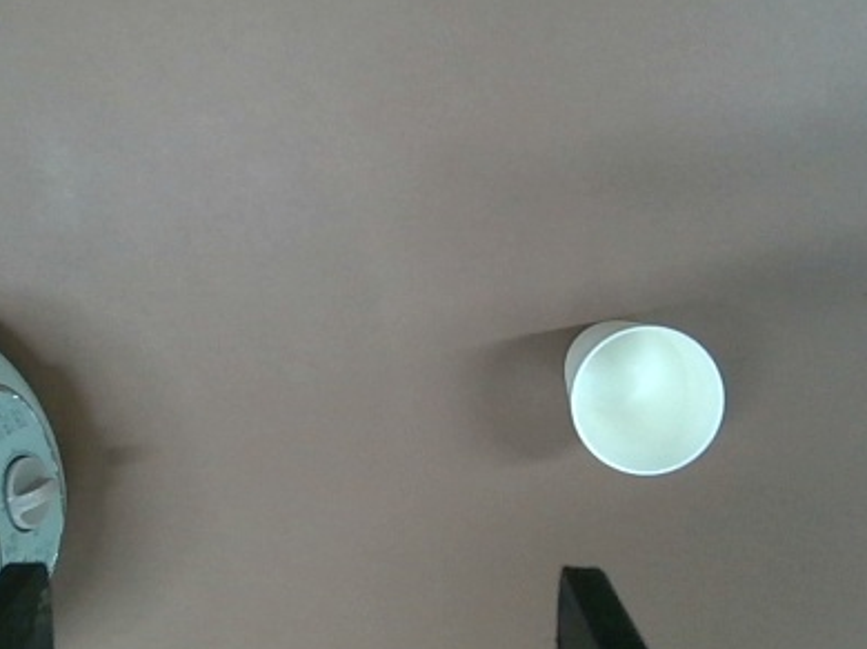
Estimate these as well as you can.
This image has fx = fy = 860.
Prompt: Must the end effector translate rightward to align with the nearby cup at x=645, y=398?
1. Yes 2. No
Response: 1

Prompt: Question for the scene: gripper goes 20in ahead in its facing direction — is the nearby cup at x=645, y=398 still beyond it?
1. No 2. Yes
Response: 1

